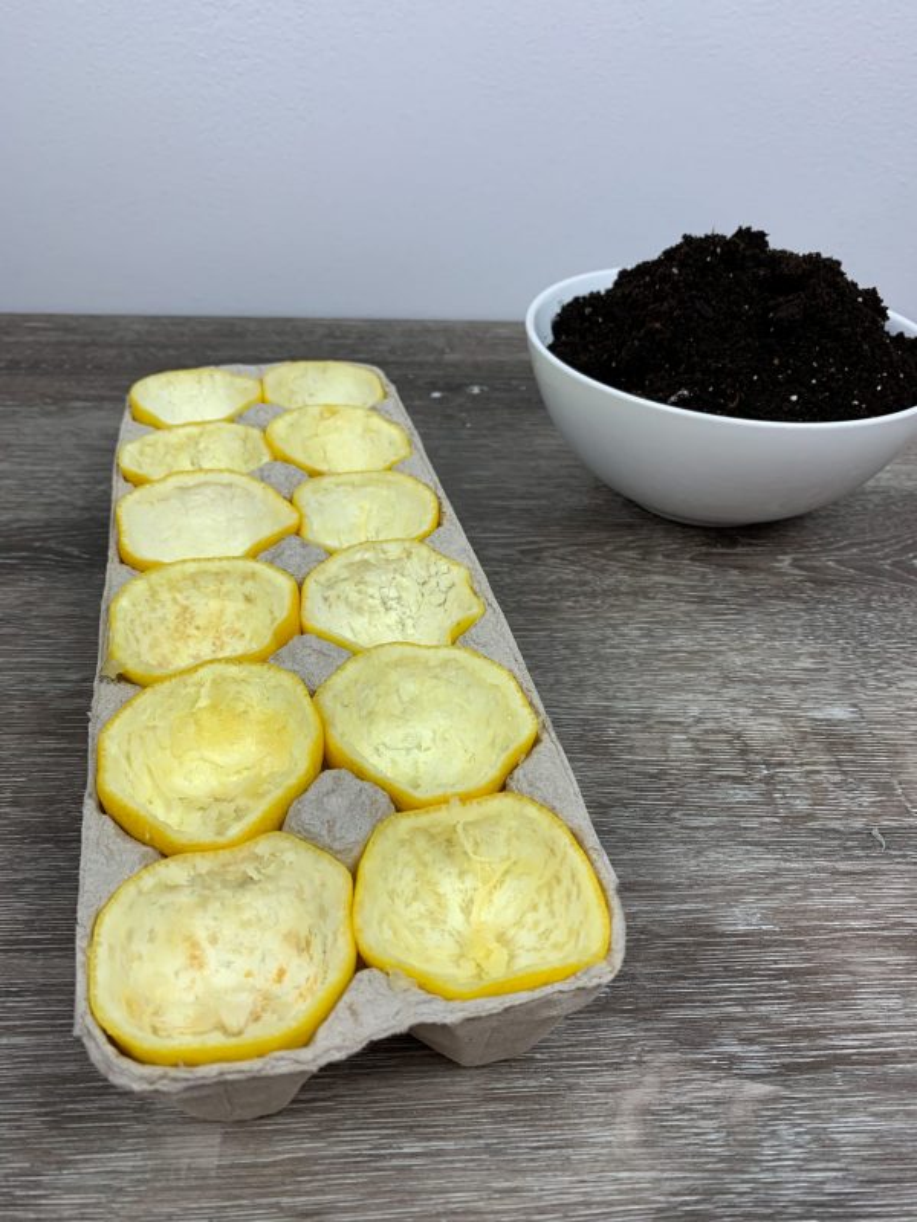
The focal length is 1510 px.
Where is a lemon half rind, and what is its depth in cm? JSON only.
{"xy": [222, 1044], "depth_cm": 33.5}
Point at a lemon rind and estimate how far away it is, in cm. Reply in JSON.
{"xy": [216, 1047], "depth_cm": 33.4}
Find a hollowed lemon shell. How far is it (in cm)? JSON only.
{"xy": [222, 953], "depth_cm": 35.6}
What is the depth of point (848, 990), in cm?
40.0
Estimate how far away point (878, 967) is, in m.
0.41
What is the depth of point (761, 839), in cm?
44.1
